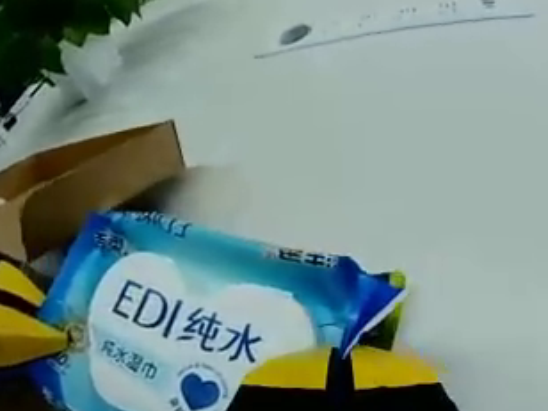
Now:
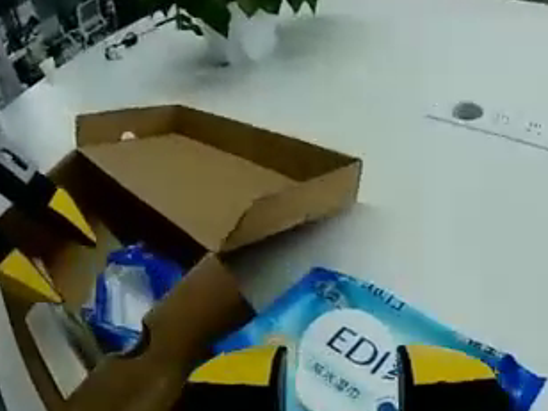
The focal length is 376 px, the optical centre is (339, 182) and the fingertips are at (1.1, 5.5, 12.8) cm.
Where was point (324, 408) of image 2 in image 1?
[126, 400]
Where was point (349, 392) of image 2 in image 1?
[145, 371]
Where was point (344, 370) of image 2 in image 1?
[136, 342]
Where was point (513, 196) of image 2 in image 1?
[352, 89]
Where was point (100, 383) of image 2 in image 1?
out of view
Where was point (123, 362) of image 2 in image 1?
out of view
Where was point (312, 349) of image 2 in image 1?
[100, 323]
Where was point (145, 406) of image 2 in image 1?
out of view
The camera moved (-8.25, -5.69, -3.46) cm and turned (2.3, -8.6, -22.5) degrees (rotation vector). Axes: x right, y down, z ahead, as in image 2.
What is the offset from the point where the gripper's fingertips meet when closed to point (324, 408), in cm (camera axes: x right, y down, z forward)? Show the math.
In image 1: (126, 400)
Lens distortion: too large to triangulate
Depth by eye ≈ 17.5 cm
Right of the camera ≈ -0.8 cm
Down from the camera ≈ 12.1 cm
From the fingertips = (right, down, depth) − fingertips = (-0.8, 12.1, 17.5) − (1.1, 5.5, 12.8) = (-1.9, 6.6, 4.7) cm
Is that point where the fingertips would close? no
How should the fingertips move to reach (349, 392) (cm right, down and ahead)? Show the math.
In image 1: (145, 371)
Lens distortion: too large to triangulate
Depth by eye ≈ 18.2 cm
Right of the camera ≈ 0.5 cm
Down from the camera ≈ 11.4 cm
From the fingertips = (right, down, depth) − fingertips = (0.5, 11.4, 18.2) − (1.1, 5.5, 12.8) = (-0.6, 5.9, 5.4) cm
Is that point where the fingertips would close? no
